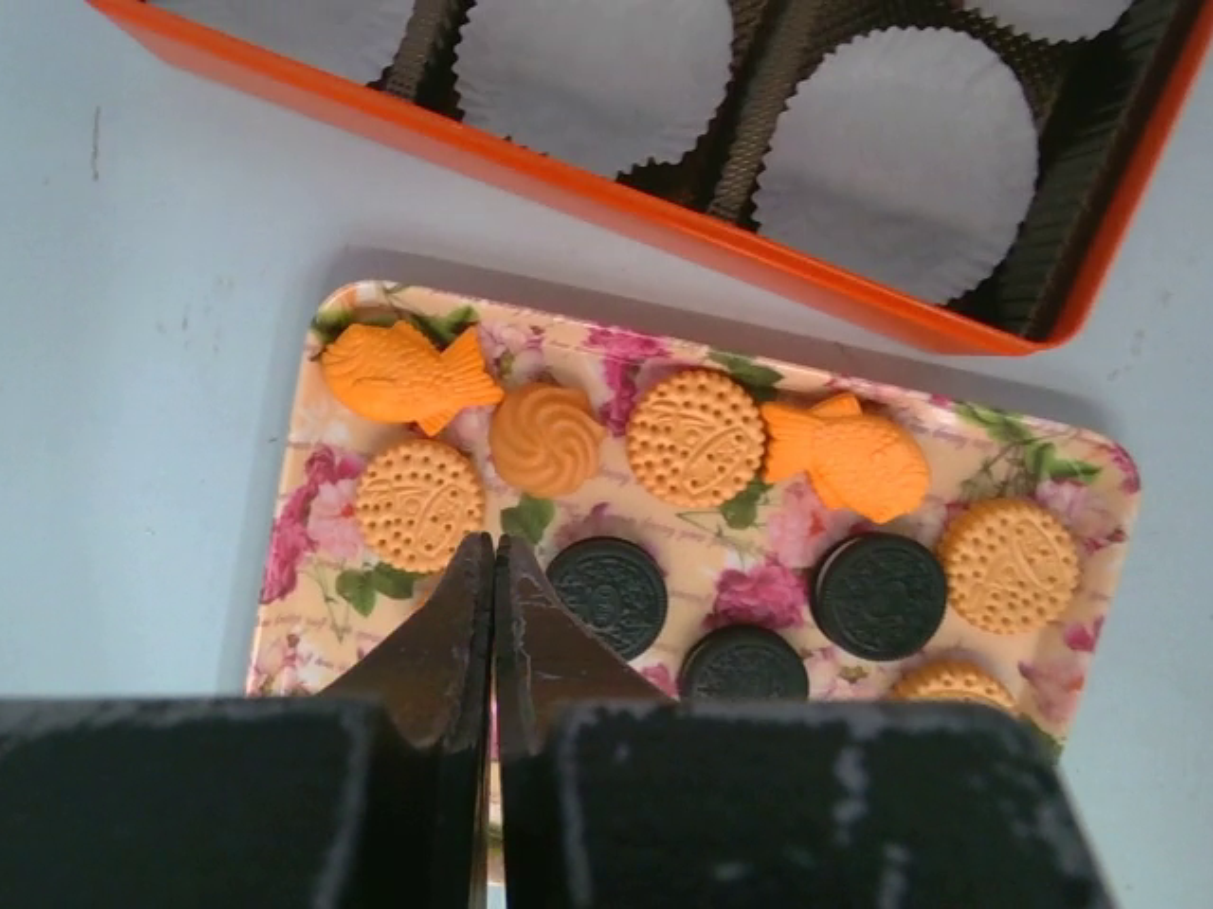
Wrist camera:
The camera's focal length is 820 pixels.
Once the picture is rotated 180 degrees, which would have the smaller top-origin y pixel value, the fish-shaped cookie at (402, 383) or the black cookie at (603, 572)?
[A] the black cookie [B] the fish-shaped cookie
Answer: A
If a scanner bar swept this photo starting at its right side, which would it pass over later, the fish-shaped cookie at (402, 383) or the black cookie at (603, 572)?
[A] the fish-shaped cookie [B] the black cookie
Answer: A
Which direction would be a mistaken instruction for sliding from the fish-shaped cookie at (402, 383) over to the black cookie at (603, 572) in this image, right or left?
[A] left [B] right
Answer: A
Taking image rows numbered from the bottom, is the row of the black cookie at (603, 572) minus the row of the paper cup at (899, 165) negative or positive?
[A] negative [B] positive
Answer: A
Would the claim 'the orange cookie at (692, 425) sits to the left of the paper cup at (899, 165) from the camera's view' be accurate?
[A] yes [B] no
Answer: A
